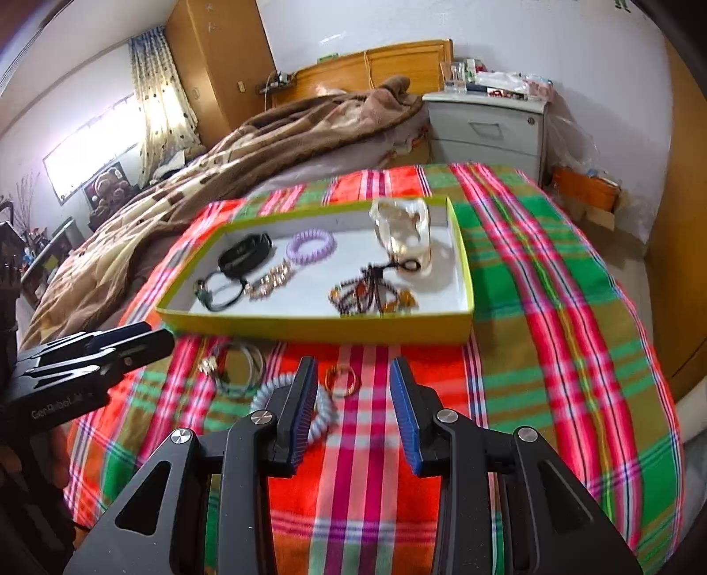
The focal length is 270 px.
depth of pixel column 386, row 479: 12.0 cm
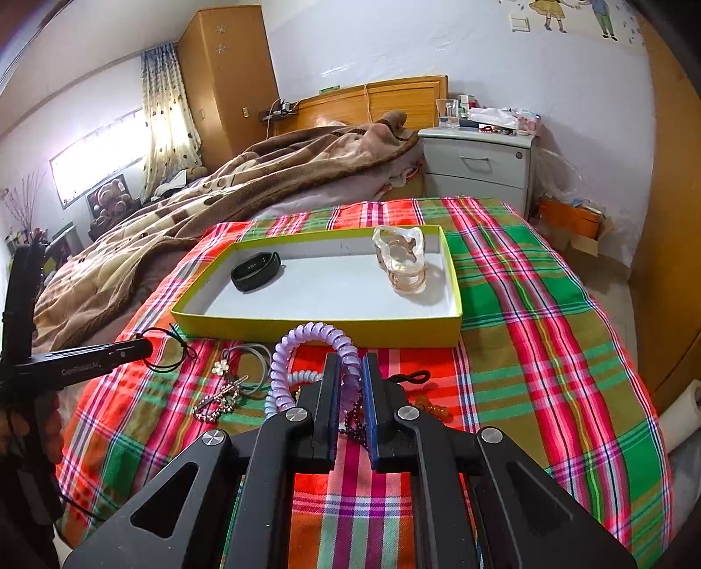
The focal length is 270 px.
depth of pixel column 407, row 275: 22.8 cm
